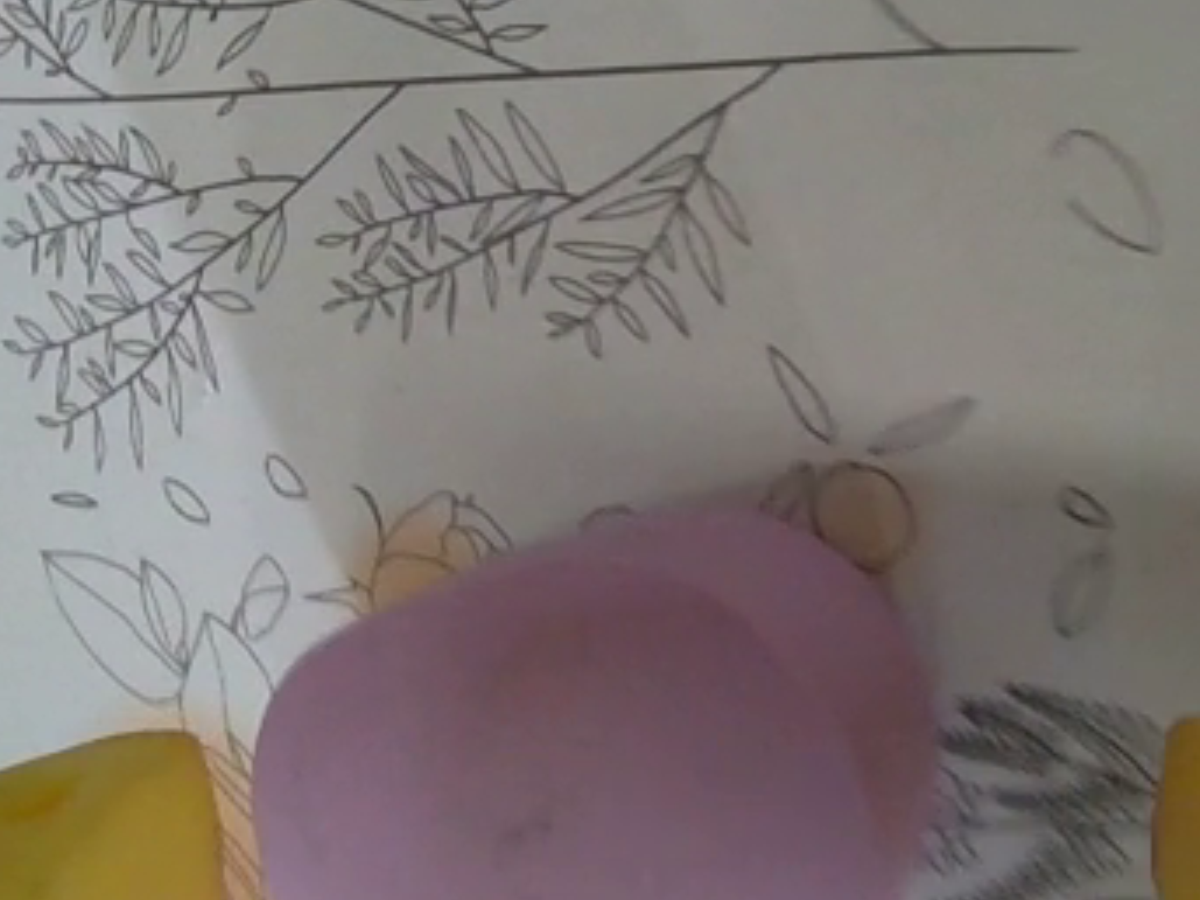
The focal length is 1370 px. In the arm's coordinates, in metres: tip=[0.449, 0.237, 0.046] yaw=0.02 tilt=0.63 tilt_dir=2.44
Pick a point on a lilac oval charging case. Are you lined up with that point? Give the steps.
Lilac oval charging case: at (596, 803)
Spot straight below the gripper: (704, 784)
Error right in the image ≈ -0.009 m
Error up in the image ≈ -0.003 m
Image right, in the arm's axes = (cos(yaw), sin(yaw)) = (cos(0.02), sin(0.02)) = (1.000, 0.020)
Image up, in the arm's axes = (-sin(yaw), cos(yaw)) = (-0.020, 1.000)
Move = error right · image right + error up · image up = -0.009 · (1.000, 0.020) + (-0.003) · (-0.020, 1.000) = (-0.009, -0.003) m
New position = tip + move = (0.449, 0.237) + (-0.009, -0.003) = (0.440, 0.234) m
Length of the move = √((-0.009)² + (-0.003)²) = 0.009 m
Lined up (within 0.02 m)? 0.009 < 0.02, so yes
